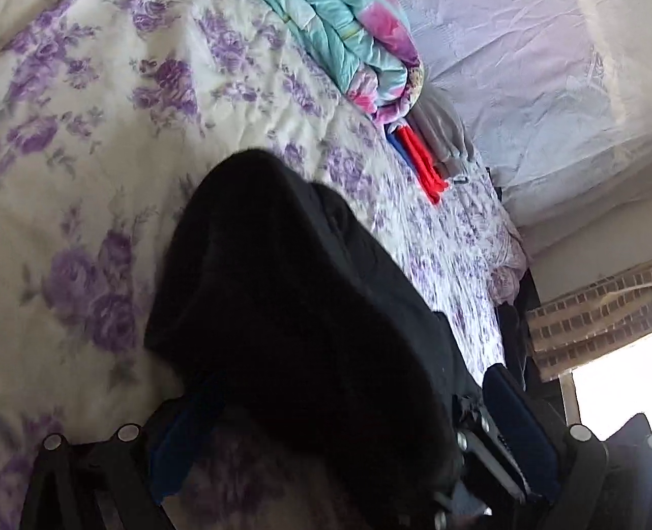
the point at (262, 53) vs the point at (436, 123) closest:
the point at (262, 53)
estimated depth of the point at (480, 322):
611 millimeters
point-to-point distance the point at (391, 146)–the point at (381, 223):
253 millimeters
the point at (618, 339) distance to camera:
751 millimeters
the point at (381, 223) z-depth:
279 millimeters
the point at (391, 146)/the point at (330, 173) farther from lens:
the point at (391, 146)
